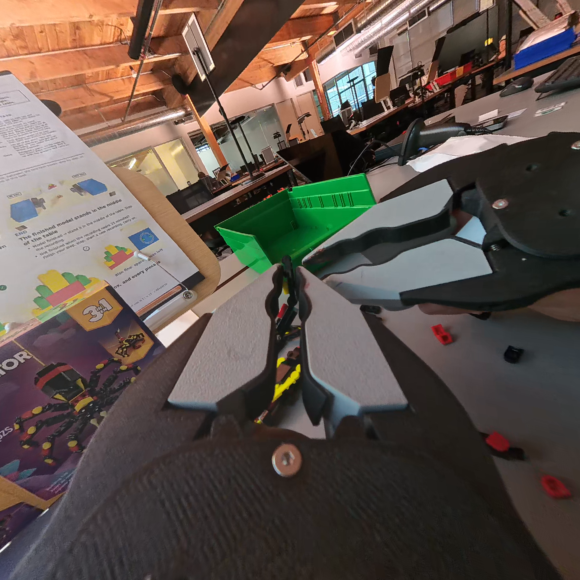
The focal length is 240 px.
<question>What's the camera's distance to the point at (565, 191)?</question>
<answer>10.8 cm</answer>
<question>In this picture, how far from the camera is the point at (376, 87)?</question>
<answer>277.4 cm</answer>
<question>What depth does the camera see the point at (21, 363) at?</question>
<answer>19.5 cm</answer>
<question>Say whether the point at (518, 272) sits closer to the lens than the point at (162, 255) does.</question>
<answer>yes</answer>
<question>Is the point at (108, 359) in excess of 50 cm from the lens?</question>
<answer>no</answer>
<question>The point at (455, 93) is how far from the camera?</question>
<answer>437.4 cm</answer>
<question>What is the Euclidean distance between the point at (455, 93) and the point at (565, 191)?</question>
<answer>619.9 cm</answer>
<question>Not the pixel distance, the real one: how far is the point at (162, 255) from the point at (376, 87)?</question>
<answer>351.5 cm</answer>
